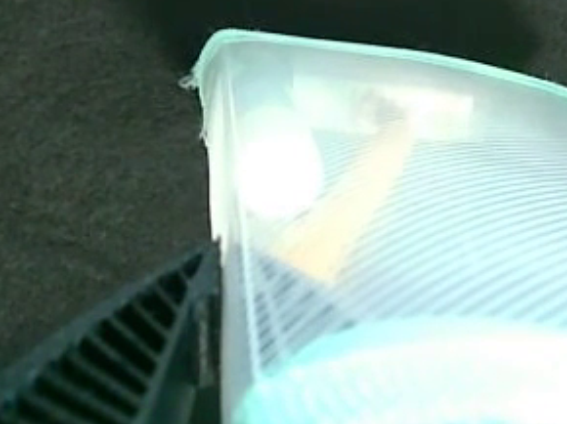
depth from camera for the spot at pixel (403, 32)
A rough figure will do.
Roughly 231 mm from the viewpoint.
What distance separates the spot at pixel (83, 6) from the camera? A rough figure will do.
Depth: 219 mm.
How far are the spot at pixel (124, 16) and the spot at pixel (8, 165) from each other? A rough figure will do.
Somewhere around 48 mm.
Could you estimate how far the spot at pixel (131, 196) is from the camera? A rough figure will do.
It's 234 mm away.
